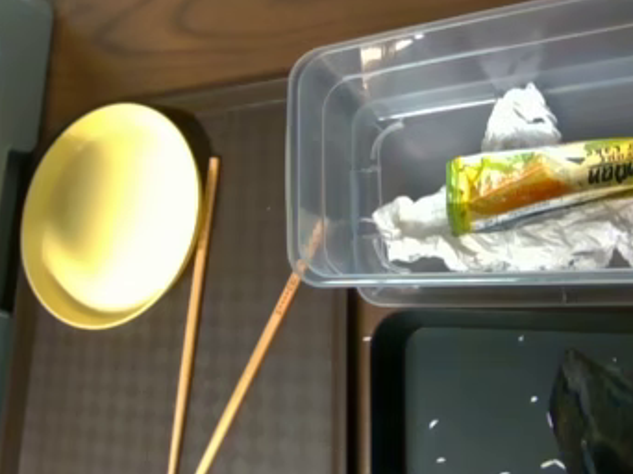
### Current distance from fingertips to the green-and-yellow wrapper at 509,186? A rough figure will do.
Close to 28 cm.

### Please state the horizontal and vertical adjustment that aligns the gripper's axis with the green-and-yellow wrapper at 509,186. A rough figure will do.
You'd move 14 cm right and 7 cm down.

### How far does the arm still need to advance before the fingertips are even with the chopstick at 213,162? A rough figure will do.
Still 36 cm.

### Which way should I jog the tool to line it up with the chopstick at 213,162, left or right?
I'd say left.

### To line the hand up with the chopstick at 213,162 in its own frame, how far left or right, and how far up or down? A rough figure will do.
It's 3 cm left and 11 cm down.

